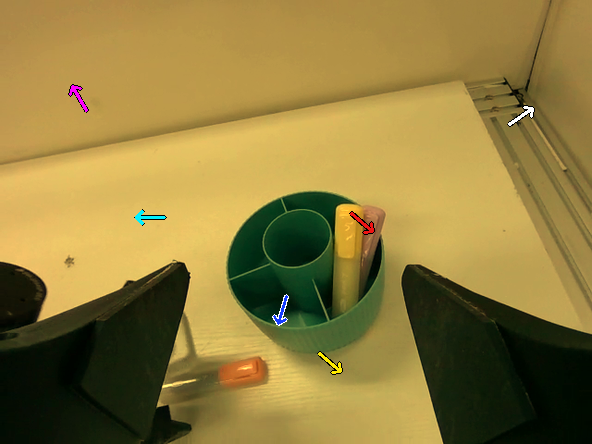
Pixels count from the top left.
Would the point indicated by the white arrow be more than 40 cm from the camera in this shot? Yes.
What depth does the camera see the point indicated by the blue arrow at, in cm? 37.5
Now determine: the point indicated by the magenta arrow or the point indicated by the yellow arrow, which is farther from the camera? point indicated by the magenta arrow
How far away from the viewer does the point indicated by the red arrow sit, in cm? 31.2
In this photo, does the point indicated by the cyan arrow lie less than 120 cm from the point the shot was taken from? Yes.
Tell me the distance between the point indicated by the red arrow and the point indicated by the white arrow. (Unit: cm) 41.1
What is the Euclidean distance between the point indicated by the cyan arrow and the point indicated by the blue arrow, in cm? 30.5
